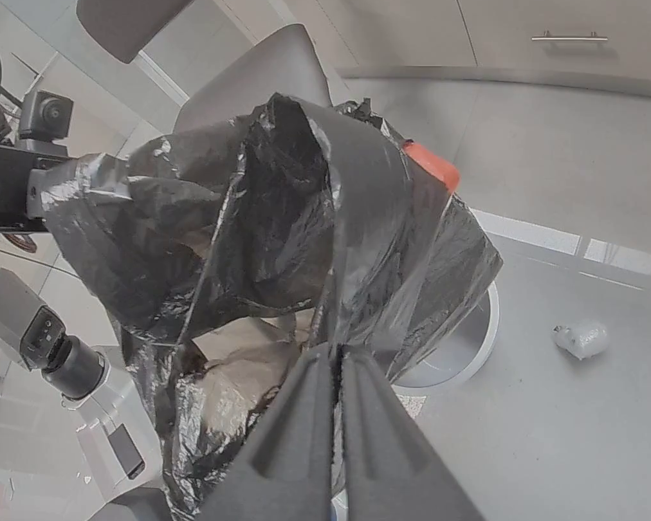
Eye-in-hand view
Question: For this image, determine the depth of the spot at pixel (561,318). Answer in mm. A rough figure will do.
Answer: Close to 555 mm.

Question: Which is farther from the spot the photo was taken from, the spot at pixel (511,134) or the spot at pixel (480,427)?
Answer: The spot at pixel (511,134) is further away.

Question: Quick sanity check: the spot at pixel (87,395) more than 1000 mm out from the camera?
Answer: Nope.

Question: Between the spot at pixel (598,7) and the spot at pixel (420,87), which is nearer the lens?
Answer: The closer one is the spot at pixel (598,7).

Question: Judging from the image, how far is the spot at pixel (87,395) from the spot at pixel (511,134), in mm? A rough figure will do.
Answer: They're about 992 mm apart.

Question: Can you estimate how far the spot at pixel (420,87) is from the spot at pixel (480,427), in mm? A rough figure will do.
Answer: Roughly 900 mm.

